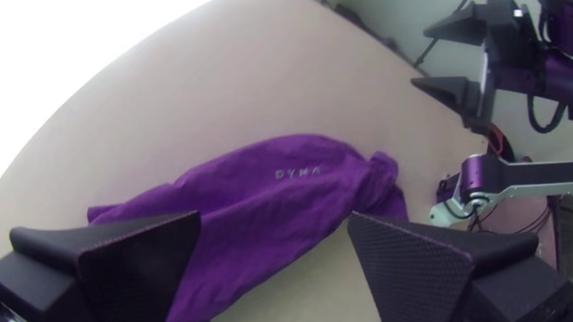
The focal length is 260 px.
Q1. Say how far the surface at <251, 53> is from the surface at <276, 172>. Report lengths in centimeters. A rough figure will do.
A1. 26 centimetres

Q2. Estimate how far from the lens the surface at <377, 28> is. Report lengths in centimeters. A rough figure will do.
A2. Approximately 164 centimetres.

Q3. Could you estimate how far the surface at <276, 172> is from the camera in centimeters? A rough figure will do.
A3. Depth: 34 centimetres.

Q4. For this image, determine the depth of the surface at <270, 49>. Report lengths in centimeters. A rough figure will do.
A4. 47 centimetres or so.

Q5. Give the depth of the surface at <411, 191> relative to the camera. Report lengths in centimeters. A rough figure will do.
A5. I'd say 41 centimetres.

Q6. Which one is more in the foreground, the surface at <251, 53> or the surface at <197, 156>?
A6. The surface at <197, 156>.

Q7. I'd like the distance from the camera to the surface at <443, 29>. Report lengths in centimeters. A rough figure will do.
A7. 23 centimetres from the camera.

